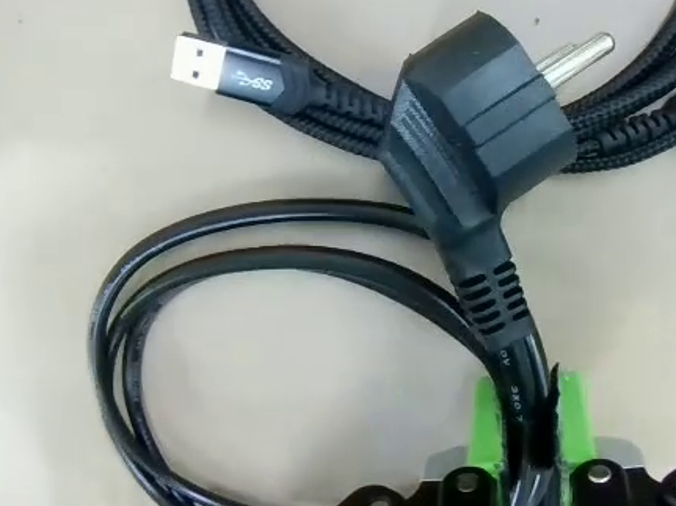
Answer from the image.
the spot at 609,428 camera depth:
6.4 inches
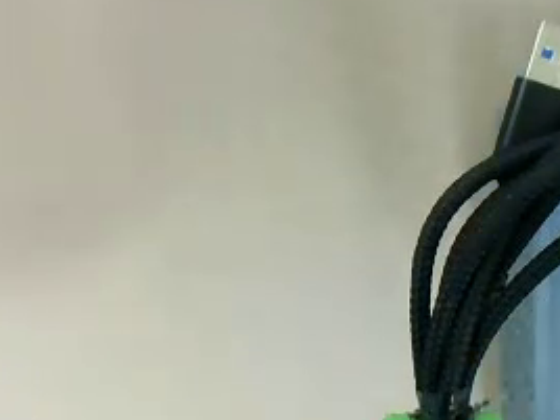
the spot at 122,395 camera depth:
14.8 inches
